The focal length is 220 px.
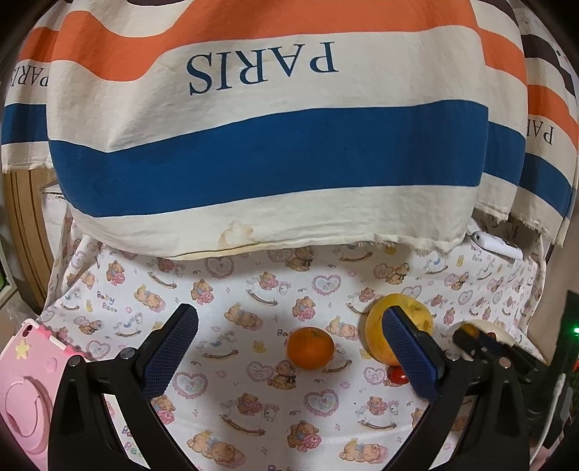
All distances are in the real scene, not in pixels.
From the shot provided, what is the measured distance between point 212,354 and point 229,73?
27.2cm

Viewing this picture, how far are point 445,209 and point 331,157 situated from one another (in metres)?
0.09

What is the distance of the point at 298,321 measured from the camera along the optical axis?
0.27 metres

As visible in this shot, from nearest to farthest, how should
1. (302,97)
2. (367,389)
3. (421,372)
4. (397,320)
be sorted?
(421,372), (397,320), (302,97), (367,389)

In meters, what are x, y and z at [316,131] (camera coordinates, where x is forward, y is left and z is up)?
(0.153, -0.022, 0.083)

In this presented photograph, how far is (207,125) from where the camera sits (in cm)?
15.4

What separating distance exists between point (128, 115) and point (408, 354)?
247 millimetres

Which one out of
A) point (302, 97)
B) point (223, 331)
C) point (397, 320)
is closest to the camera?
point (397, 320)

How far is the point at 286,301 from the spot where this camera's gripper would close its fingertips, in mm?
152

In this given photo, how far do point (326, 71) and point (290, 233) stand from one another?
0.448 feet

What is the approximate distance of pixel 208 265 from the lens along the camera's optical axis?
25.6cm

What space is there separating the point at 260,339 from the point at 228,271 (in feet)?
0.30

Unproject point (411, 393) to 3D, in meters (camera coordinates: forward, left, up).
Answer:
(0.186, -0.145, -0.178)

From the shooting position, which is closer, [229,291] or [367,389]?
[367,389]

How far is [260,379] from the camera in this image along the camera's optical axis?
196 millimetres

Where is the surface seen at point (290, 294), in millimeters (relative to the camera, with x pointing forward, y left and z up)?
(274, -3, -66)

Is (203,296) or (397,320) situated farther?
(203,296)

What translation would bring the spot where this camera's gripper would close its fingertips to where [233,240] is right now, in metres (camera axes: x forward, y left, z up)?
(0.044, 0.043, 0.036)

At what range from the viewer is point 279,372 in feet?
0.68

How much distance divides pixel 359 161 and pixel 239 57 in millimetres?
132

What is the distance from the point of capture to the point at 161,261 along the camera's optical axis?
246 millimetres

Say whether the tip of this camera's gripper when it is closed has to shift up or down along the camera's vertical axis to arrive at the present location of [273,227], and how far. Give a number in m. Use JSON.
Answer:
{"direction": "up", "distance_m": 0.046}

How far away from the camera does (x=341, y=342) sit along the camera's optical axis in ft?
0.85

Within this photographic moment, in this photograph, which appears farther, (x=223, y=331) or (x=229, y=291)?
(x=229, y=291)

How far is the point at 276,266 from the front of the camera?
25.8 centimetres

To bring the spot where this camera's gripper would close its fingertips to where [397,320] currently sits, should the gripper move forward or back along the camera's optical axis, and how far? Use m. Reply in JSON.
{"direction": "back", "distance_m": 0.039}

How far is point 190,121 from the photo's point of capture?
0.15 meters
